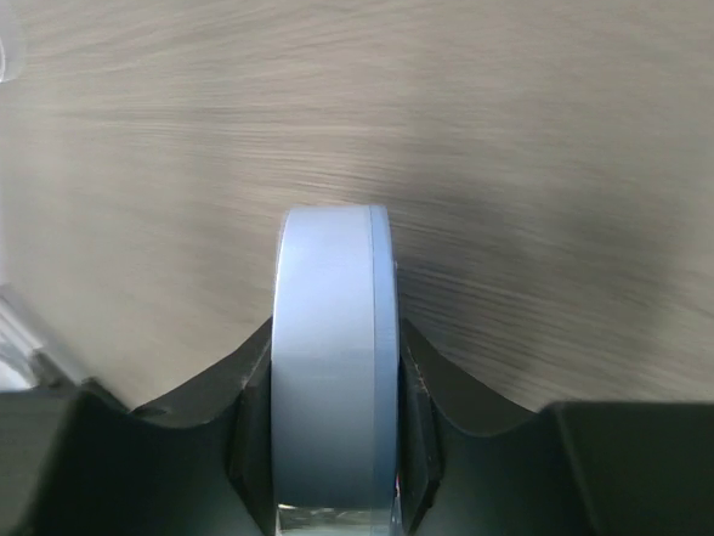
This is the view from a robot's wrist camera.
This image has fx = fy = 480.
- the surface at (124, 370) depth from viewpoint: 40.8 cm
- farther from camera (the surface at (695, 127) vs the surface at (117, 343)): the surface at (117, 343)
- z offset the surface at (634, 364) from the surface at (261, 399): 4.6 cm
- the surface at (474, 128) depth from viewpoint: 16.3 cm
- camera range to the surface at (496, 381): 17.0 cm
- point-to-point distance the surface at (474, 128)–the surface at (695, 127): 6.3 cm
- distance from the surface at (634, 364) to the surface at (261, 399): 11.0 cm
